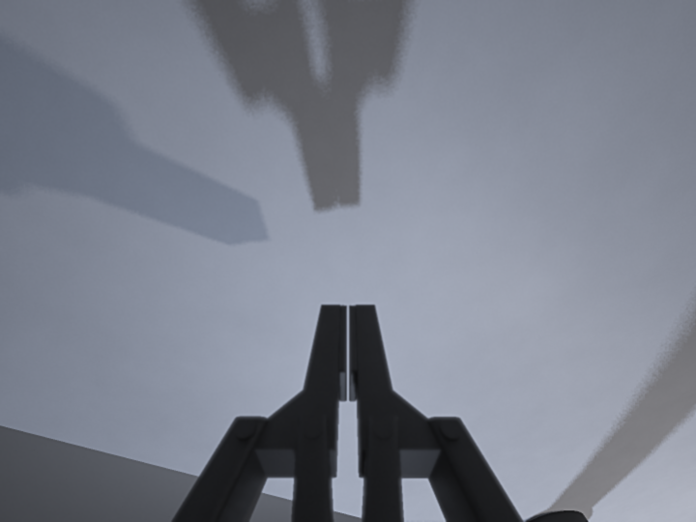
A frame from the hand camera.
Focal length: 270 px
1. What distance separates the point at 589,19 from the camera?
About 9.9 cm from the camera.
2. What distance separates the point at 179,218 from the camera?
About 11.3 cm from the camera.
3. What distance separates the point at 210,193 from the camera?
About 11.0 cm from the camera.
4. What distance separates the point at 153,508 from the camera?
About 149.3 cm from the camera.
5. What distance separates the point at 572,161 from the camera?
About 12.2 cm from the camera.
6. What distance separates the point at 48,481 from the camera?
About 129.7 cm from the camera.
7. distance the point at 219,313 and the point at 210,193
About 6.1 cm.
8. Find the distance between the point at 219,313 and the camera.
That's 13.6 cm.
